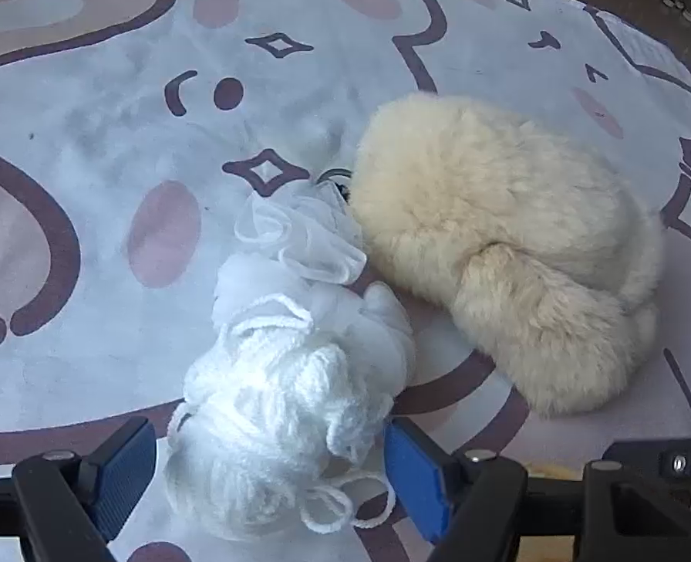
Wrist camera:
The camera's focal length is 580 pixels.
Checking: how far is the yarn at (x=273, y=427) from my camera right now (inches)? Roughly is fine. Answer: 6 in
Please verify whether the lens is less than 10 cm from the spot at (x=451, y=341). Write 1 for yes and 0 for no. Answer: 0
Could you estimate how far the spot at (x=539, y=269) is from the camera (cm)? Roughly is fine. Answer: 19 cm
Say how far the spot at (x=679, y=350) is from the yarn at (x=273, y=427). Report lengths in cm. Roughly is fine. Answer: 23 cm
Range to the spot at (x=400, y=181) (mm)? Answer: 196 mm
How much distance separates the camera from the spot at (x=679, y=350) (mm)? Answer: 266 mm
